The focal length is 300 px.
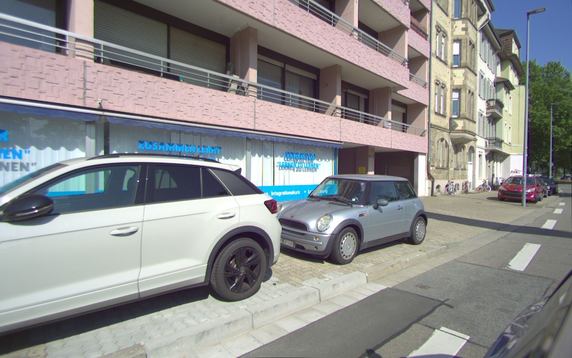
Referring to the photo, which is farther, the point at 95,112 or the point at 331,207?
the point at 95,112

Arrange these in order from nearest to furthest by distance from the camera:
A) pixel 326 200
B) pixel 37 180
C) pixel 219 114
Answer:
1. pixel 37 180
2. pixel 326 200
3. pixel 219 114

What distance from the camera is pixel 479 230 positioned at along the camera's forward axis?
8379 mm

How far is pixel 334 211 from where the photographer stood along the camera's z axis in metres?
4.77

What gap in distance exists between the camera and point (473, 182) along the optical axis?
25547 millimetres

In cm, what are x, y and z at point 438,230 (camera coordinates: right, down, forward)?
(427, 144, 810)

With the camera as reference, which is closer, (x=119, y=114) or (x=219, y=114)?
(x=119, y=114)

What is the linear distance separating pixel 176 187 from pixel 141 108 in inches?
183

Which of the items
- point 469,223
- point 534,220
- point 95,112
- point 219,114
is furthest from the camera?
point 534,220

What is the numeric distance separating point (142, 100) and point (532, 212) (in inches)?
622

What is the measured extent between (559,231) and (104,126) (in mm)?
12220

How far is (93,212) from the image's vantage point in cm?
242

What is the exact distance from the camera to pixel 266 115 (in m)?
9.29

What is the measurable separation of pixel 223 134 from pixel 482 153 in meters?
28.0

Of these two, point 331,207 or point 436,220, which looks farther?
point 436,220

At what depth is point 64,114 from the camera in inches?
225

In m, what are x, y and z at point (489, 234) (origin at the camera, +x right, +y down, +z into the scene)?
(5.54, 1.52, 7.91)

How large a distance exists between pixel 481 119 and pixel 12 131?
30768 millimetres

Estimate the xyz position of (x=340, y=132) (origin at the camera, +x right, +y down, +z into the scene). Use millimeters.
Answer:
(2365, -1681, 11902)

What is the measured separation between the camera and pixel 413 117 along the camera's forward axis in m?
18.4

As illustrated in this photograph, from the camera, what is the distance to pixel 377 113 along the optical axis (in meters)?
15.3

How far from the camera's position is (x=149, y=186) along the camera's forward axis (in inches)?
107

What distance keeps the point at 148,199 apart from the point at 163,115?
4819 mm
